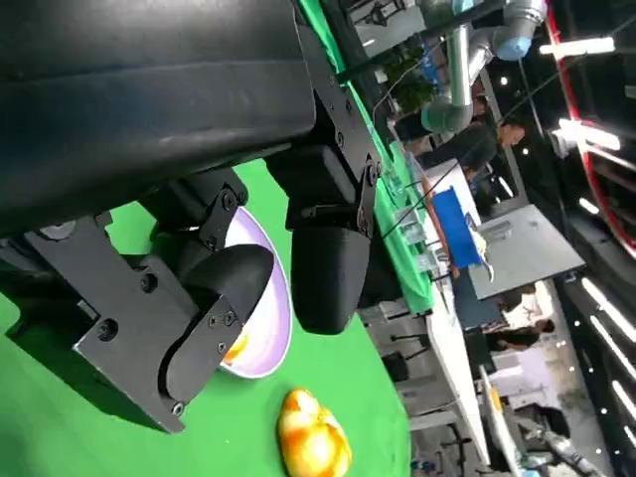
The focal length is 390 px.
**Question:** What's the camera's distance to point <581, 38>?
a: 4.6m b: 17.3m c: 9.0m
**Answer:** a

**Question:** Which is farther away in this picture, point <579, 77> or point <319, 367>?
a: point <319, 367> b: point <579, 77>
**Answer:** b

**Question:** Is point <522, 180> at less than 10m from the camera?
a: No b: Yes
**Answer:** b

